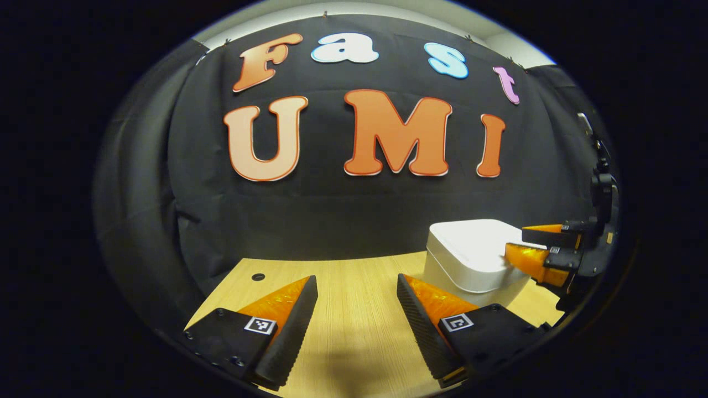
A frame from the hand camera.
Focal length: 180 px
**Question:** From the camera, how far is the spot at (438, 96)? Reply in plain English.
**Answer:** Relative to the camera, the spot at (438, 96) sits at a depth of 18.1 inches.

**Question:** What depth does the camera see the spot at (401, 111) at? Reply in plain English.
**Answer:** The z-distance from the camera to the spot at (401, 111) is 18.8 inches.

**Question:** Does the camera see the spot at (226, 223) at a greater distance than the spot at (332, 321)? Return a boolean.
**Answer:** true

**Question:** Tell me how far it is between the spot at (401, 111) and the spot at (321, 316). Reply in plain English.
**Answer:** Going straight from the spot at (401, 111) to the spot at (321, 316) covers 29.0 inches.

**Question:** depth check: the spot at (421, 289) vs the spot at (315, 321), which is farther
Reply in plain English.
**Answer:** As for the spot at (421, 289) and the spot at (315, 321), the farther away is the spot at (315, 321).

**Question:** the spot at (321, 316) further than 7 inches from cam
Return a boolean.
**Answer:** true

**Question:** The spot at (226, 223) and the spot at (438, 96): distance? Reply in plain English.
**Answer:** A string stretched from the spot at (226, 223) to the spot at (438, 96) would measure 37.5 inches.

